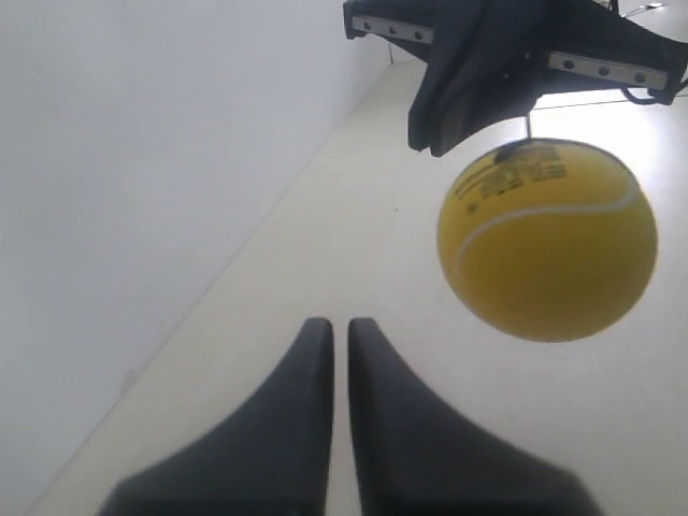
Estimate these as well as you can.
Question: Looking at this photo, what's the depth of point (280, 82), in inches?
Answer: Its depth is about 26.0 in.

Question: How far does the camera sit from point (363, 434), in inches?
Answer: Roughly 3.3 in from the viewpoint.

Question: In terms of depth, which comes first from the camera: point (160, 60) or point (371, 430)?
Answer: That's point (371, 430).

Question: Estimate the camera's range to point (628, 127). Use inches.
Answer: Roughly 25.9 in from the viewpoint.

Question: Say the depth of point (148, 234). Use inches.
Answer: Close to 18.1 in.

Question: Need depth of point (282, 384) from the camera. Use inches.
Answer: Point (282, 384) sits about 3.3 in away.

Question: Give an estimate of the distance between point (148, 234) and point (282, 384). Use inches.
Answer: That's roughly 16.1 in.

